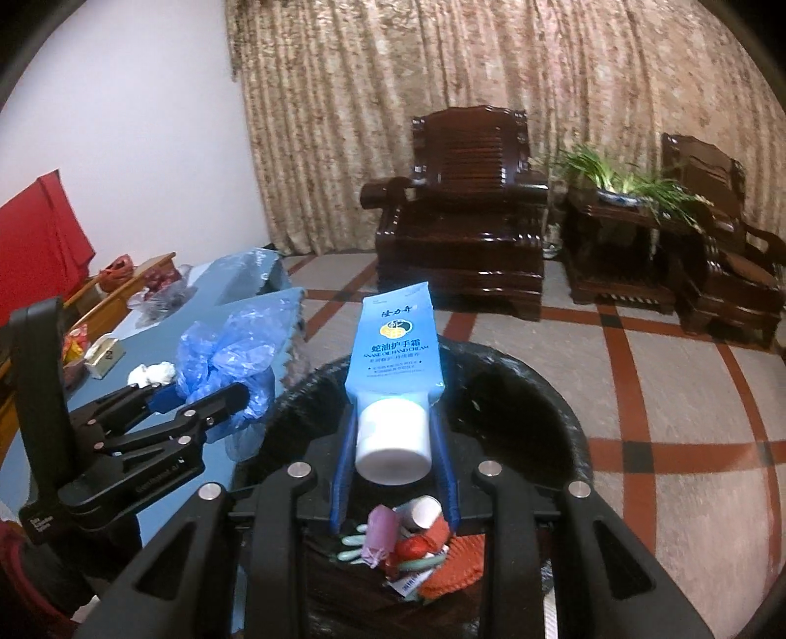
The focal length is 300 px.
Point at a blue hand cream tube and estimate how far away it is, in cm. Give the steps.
Location: (394, 380)
Endpoints: (347, 392), (443, 379)
Apparent size = √((443 − 347)² + (392 − 379)²) = 97 px
True size ≈ 4.3 cm
Depth = focal length × true size / apparent size = 300 × 4.3 / 97 = 13.3 cm
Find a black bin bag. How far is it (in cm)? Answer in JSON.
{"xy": [495, 400], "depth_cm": 32.5}
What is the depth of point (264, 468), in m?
0.273
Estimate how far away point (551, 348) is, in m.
1.072
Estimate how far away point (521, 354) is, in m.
1.077
